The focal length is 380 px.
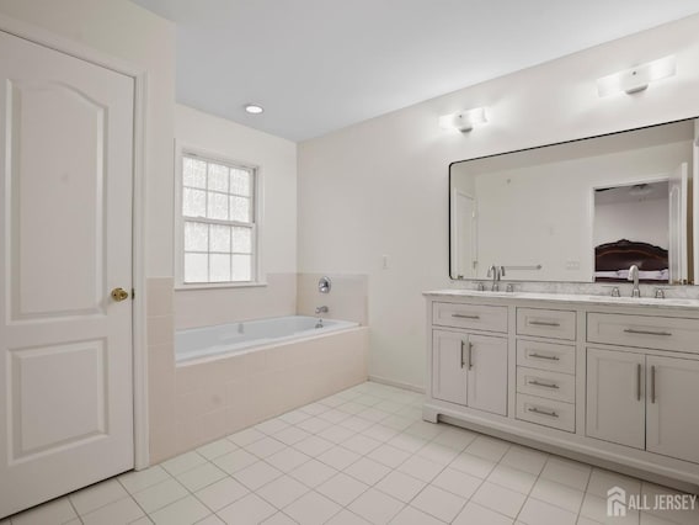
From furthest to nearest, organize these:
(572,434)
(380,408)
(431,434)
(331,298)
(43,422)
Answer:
(331,298)
(380,408)
(431,434)
(572,434)
(43,422)

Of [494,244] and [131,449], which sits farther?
[494,244]

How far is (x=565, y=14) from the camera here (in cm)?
216

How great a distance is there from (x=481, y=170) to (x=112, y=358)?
276 centimetres

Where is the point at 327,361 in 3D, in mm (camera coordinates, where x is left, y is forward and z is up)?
(185, 3253, -845)

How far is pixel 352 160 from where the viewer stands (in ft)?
12.5

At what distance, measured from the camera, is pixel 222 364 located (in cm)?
246

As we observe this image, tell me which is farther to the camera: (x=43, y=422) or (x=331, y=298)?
(x=331, y=298)

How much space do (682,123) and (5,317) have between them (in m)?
3.61

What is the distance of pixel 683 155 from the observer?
2224 mm

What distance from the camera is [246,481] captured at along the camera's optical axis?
196cm

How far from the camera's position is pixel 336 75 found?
2849mm

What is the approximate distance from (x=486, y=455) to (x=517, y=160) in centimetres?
200

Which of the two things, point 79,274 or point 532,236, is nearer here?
point 79,274

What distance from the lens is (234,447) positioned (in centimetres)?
231

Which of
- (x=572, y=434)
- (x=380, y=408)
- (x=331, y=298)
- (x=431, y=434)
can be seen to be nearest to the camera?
(x=572, y=434)

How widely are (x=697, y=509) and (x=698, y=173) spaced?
1717 millimetres

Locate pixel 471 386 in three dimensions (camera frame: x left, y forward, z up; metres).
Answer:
(-0.80, 2.53, -0.81)

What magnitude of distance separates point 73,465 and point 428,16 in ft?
9.82

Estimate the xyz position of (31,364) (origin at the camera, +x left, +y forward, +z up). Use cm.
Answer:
(144, 171, -46)

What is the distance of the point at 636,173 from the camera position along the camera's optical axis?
7.74 feet

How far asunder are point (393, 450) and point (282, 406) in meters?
0.94

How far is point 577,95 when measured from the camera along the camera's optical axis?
8.43 feet
